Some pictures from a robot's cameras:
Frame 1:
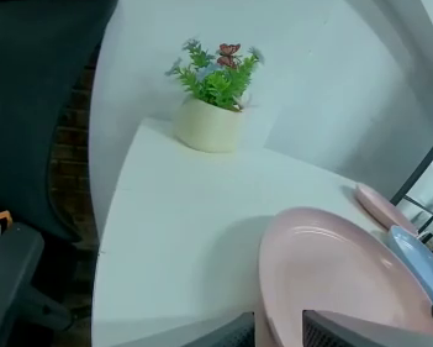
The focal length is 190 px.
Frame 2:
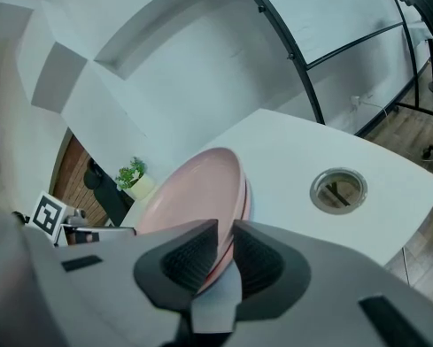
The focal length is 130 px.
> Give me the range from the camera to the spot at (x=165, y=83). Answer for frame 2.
0.626 metres
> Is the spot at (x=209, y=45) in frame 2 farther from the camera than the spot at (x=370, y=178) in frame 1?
No
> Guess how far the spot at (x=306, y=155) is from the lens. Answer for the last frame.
0.190 metres
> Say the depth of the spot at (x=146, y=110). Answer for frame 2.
0.701 metres
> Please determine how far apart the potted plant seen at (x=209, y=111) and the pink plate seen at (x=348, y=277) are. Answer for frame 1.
0.304 metres
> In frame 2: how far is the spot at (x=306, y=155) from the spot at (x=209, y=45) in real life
0.742 metres
